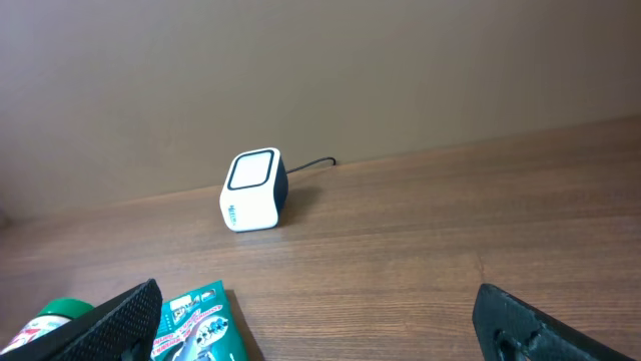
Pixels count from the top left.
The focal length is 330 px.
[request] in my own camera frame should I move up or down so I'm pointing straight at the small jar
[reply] Down
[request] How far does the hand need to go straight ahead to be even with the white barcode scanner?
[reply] 36.8cm
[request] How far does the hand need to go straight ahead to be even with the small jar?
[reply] 17.7cm
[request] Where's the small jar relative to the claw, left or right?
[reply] Left
